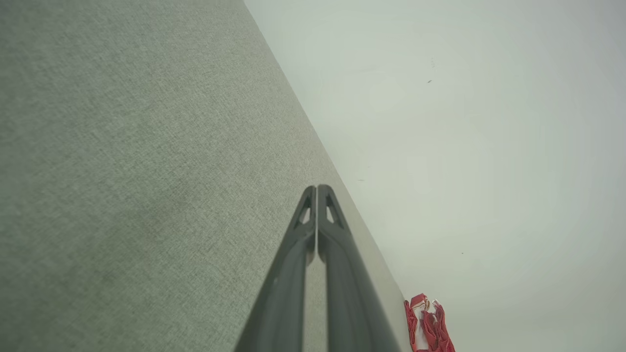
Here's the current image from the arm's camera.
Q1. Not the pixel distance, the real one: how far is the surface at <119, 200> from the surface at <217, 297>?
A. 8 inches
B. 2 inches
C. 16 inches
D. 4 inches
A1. D

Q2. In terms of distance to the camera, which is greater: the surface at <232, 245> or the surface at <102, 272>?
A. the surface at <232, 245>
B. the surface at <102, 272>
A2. A

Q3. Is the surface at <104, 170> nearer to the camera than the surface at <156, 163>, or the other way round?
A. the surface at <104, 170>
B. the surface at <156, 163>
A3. A

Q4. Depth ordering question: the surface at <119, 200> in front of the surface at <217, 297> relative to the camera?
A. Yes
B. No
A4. A

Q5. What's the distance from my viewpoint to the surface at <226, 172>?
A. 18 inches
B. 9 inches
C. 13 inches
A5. B

